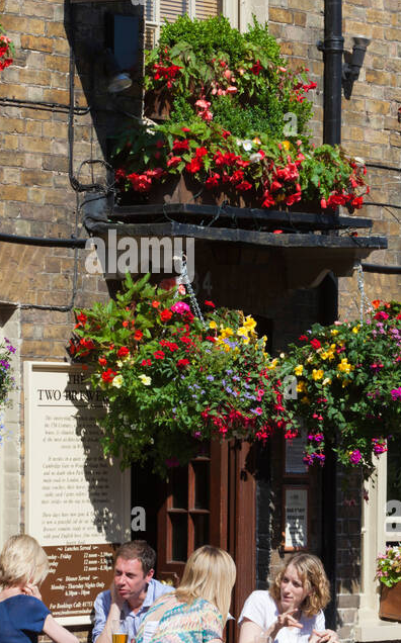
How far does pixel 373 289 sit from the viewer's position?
14791 millimetres

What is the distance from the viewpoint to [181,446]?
41.2 feet

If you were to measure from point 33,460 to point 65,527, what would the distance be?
1.60 feet

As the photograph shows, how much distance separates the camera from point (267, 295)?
1400cm

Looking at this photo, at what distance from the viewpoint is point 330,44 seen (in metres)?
14.4

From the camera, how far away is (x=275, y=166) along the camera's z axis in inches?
514

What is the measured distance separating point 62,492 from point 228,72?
2.92 metres

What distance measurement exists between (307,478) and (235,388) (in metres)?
2.37

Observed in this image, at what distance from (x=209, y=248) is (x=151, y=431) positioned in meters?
1.54

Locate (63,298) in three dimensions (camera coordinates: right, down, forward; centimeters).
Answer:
(-84, -14, 1271)

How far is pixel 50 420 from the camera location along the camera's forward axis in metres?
12.6

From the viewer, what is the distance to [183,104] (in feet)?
43.1

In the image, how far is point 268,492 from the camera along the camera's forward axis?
14163 mm

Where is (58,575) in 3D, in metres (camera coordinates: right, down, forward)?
(-0.87, 1.55, 12.59)

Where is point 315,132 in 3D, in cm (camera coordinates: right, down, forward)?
(80, -132, 1443)

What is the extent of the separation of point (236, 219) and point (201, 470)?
170 cm

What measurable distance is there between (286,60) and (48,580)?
400cm

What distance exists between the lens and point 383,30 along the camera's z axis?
1499 cm
